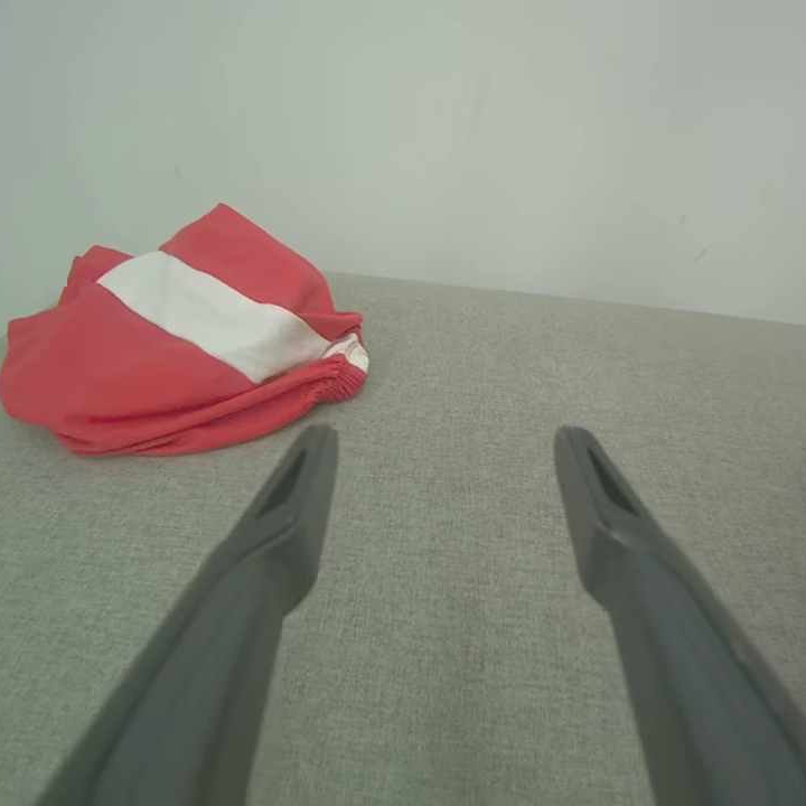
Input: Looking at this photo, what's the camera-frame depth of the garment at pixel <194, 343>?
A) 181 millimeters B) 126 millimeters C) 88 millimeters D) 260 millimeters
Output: D
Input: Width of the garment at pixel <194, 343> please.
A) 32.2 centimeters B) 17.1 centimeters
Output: B
